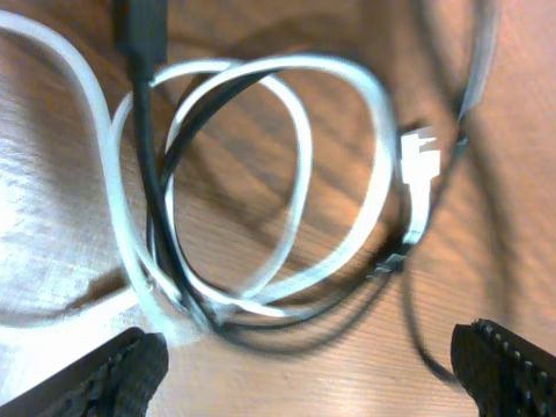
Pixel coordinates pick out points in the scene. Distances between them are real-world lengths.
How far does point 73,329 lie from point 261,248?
7.5 centimetres

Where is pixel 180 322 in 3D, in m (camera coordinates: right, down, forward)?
(-0.040, 0.048, 0.160)

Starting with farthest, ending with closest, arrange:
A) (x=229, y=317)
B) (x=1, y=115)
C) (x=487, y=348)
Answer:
1. (x=229, y=317)
2. (x=1, y=115)
3. (x=487, y=348)

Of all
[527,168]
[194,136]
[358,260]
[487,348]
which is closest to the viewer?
[487,348]

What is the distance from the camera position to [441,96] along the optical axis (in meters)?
0.172

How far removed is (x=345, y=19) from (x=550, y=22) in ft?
0.419

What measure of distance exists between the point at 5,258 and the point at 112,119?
55mm

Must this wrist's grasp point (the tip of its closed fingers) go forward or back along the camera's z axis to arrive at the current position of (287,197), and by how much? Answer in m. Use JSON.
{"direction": "forward", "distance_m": 0.063}

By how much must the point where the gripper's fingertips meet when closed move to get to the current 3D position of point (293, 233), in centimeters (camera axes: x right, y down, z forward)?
(0.1, -2.3, 7.1)

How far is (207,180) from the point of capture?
0.462 ft

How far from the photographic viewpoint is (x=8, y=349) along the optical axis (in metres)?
0.135

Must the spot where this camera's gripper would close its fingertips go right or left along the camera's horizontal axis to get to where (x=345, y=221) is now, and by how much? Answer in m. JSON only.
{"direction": "right", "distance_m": 0.026}

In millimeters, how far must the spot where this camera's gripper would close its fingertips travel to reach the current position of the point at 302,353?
113

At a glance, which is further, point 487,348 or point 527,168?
point 527,168

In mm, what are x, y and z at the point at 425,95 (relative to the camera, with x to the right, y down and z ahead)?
(68, -52, 168)

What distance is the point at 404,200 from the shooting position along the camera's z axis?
188mm

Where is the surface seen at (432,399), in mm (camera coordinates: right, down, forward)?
(122, 150, 286)

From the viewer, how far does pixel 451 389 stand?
0.294 meters

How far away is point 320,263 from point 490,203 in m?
0.121

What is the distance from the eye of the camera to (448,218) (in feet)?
0.684

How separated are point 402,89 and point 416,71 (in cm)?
1.0

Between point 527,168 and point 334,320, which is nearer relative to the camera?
point 334,320

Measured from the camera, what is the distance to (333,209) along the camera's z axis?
170mm

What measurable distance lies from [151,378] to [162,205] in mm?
61

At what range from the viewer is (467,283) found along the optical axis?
0.798 feet

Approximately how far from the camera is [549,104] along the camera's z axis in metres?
0.209

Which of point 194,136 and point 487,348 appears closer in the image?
point 487,348
